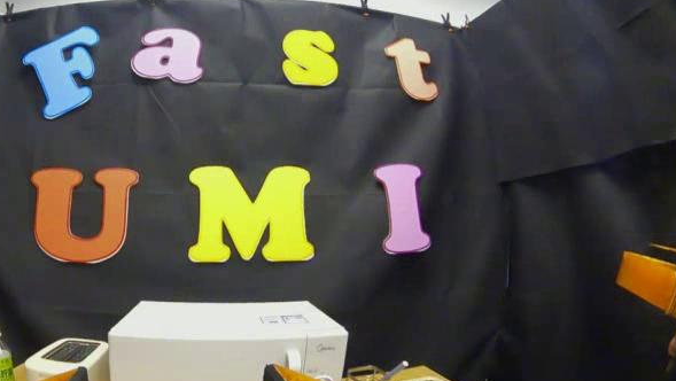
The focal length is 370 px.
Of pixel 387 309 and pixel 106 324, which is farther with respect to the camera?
pixel 387 309

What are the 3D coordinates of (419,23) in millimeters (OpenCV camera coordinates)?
(394, -730, 1323)

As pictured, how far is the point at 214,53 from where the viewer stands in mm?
1000

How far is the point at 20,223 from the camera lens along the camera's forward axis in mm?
677

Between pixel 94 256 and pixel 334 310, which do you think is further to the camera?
pixel 334 310

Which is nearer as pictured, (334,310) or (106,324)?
(106,324)

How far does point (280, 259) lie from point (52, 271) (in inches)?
23.93

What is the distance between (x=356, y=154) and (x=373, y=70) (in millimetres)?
357

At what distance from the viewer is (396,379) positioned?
0.815 m

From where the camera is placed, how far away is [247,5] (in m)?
1.068

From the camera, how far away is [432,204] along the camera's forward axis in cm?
111.6

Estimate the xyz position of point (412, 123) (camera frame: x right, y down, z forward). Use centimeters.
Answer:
(25.6, -24.0, 117.2)

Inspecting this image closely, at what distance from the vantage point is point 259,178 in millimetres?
977

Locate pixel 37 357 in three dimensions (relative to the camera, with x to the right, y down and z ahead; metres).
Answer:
(-0.469, 0.329, 0.396)

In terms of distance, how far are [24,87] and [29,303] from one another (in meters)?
0.737

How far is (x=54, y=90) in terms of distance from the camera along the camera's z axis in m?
0.785

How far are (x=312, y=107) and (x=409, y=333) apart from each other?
79.4 cm

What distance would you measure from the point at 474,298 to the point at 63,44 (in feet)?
5.184

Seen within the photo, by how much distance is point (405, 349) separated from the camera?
0.989 meters

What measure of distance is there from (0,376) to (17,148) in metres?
0.713

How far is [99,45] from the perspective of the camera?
875 millimetres
